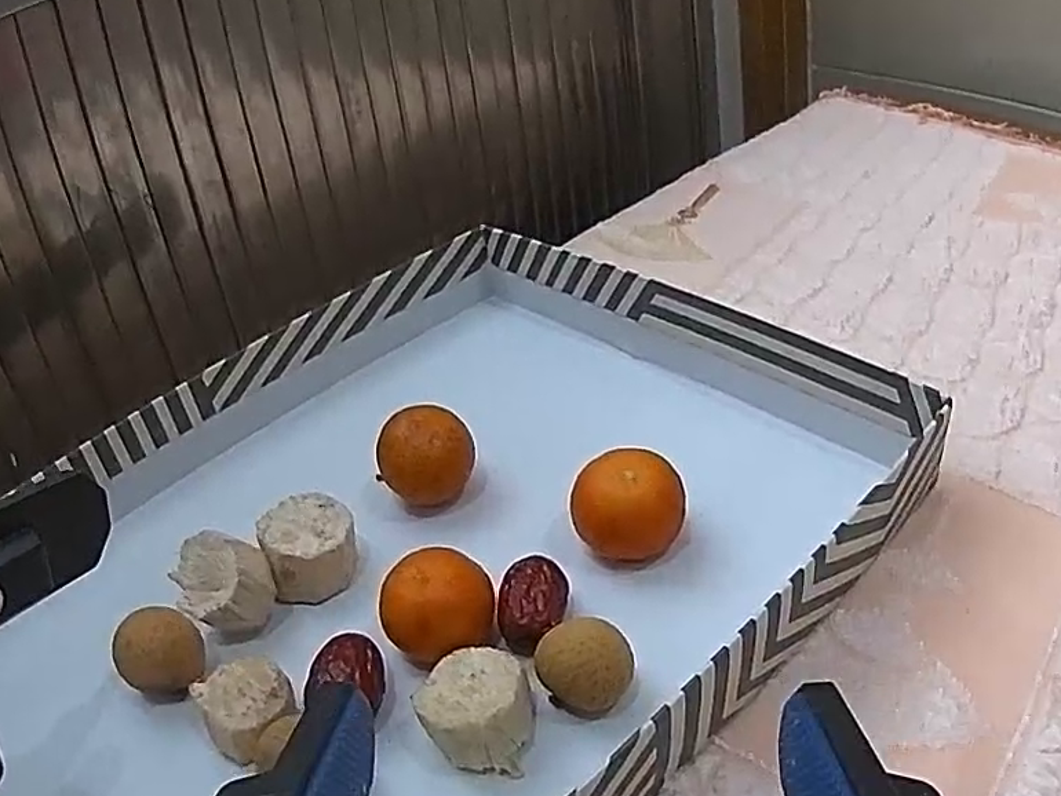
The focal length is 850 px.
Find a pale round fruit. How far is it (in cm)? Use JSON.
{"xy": [155, 642], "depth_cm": 22.0}
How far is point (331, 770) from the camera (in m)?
0.098
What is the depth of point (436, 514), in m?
0.282
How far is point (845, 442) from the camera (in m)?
0.285
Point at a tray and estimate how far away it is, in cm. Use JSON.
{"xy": [805, 449], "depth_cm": 28.8}
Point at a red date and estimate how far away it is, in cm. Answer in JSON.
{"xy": [538, 592], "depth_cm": 23.2}
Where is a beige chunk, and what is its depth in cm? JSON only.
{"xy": [307, 537], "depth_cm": 25.1}
